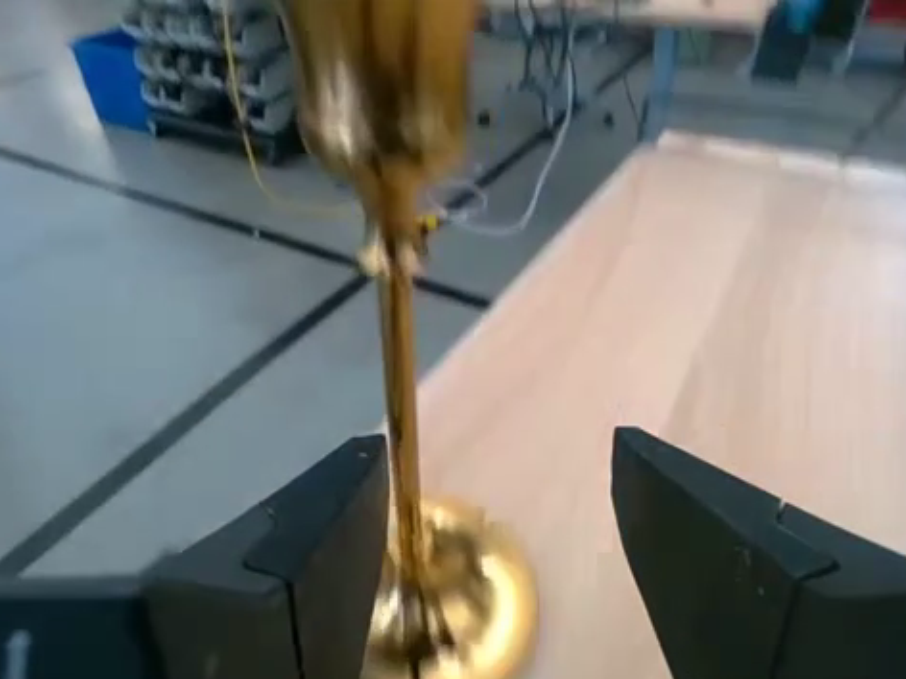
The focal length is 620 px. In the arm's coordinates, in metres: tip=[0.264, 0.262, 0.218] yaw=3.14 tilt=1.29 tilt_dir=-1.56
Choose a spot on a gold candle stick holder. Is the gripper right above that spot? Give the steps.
Gold candle stick holder: at (381, 48)
Spot straight below the gripper: (510, 667)
Offset right in the image ≈ -0.014 m
Offset up in the image ≈ 0.014 m
Image right, in the arm's axes = (cos(yaw), sin(yaw)) = (cos(3.14), sin(3.14)) = (-1.000, 0.002)
Image up, in the arm's axes = (-sin(yaw), cos(yaw)) = (-0.002, -1.000)
Move = offset right · image right + offset up · image up = -0.014 · (-1.000, 0.002) + 0.014 · (-0.002, -1.000) = (0.014, -0.014) m
Goal = tip + move = (0.264, 0.262) + (0.014, -0.014) = (0.278, 0.248) m
Length of the move = √(0.014² + (-0.014)²) = 0.01980 m
Lined up (within 0.02 m)? 0.01980 < 0.02, so yes
